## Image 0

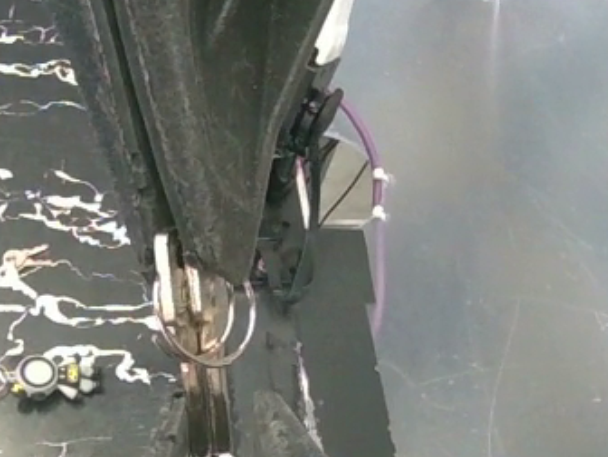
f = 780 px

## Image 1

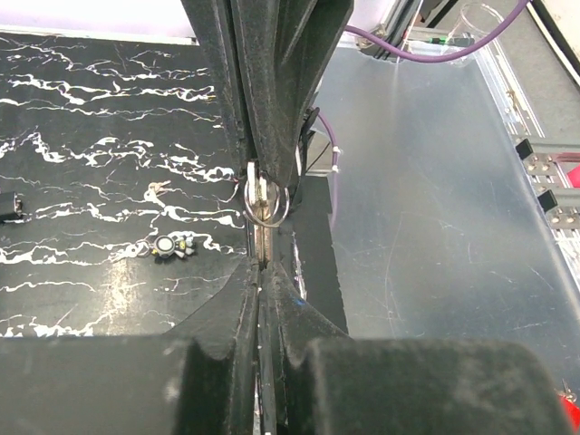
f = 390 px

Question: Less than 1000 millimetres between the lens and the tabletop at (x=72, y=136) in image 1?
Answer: yes

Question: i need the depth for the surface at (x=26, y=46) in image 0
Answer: around 645 millimetres

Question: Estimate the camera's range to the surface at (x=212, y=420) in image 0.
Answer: around 135 millimetres

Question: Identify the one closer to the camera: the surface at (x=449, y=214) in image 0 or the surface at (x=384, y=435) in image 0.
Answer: the surface at (x=384, y=435) in image 0

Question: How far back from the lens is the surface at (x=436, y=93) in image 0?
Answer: around 718 millimetres

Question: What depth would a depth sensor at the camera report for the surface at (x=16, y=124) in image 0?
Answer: around 598 millimetres

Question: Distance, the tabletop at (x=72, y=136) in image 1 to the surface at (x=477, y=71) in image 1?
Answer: around 780 millimetres

